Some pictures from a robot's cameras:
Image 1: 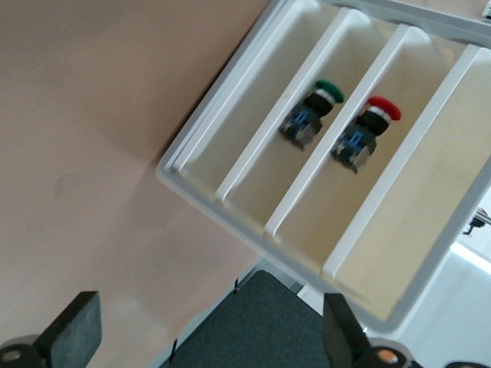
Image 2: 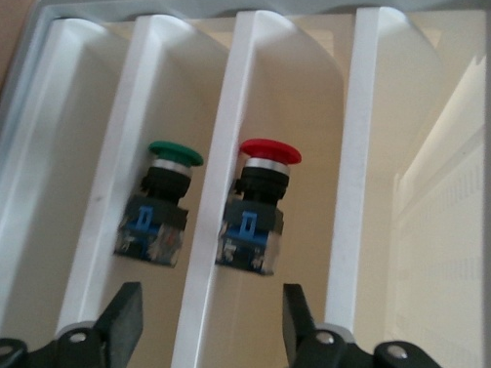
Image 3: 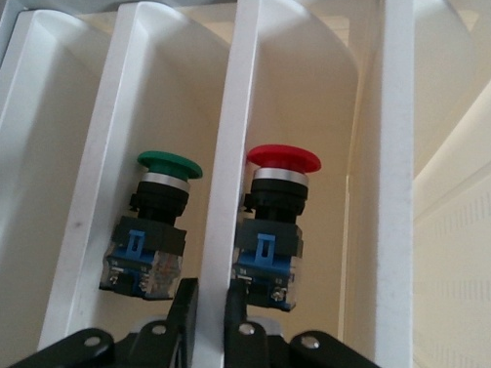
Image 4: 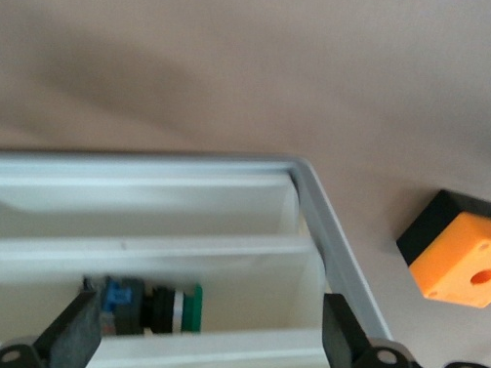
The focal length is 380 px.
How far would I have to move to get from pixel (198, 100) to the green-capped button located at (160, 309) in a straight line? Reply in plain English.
14.1 cm or so.

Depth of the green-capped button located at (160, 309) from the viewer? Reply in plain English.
The depth is 23.4 cm.

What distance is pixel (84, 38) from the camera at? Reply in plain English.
23.1 cm or so.

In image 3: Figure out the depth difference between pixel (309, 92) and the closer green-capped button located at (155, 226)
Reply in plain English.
5.7 cm.

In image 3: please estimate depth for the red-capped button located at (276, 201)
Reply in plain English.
I'd estimate 18.2 cm.

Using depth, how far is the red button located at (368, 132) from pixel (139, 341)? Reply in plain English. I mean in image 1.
Just about 50.6 cm.

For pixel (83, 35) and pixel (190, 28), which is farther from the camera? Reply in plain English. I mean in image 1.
It would be pixel (190, 28).

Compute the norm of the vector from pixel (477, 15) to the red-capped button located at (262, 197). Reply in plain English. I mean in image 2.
Estimated: 14.7 cm.

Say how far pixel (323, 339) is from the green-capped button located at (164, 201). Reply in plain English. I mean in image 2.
My estimate is 14.5 cm.

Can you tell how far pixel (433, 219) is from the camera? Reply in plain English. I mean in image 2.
30.3 cm.

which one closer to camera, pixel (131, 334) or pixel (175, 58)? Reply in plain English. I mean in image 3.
Pixel (131, 334) is the nearer one.

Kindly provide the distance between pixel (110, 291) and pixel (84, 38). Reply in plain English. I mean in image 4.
Close to 15.9 cm.

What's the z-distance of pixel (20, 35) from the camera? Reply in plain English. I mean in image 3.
Depth: 20.4 cm.

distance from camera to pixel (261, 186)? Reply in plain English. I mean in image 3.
Somewhere near 18.3 cm.

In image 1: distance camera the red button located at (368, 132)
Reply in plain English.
Maybe 38.4 cm.

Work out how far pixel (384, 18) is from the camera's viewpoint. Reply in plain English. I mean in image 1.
Maybe 39.0 cm.

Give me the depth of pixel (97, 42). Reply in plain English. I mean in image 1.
Close to 30.5 cm.

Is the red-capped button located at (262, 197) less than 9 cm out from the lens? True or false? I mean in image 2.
False

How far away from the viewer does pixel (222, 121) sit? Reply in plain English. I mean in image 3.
The depth is 16.7 cm.

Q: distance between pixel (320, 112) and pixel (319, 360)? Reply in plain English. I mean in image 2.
About 22.4 cm, straight-line.

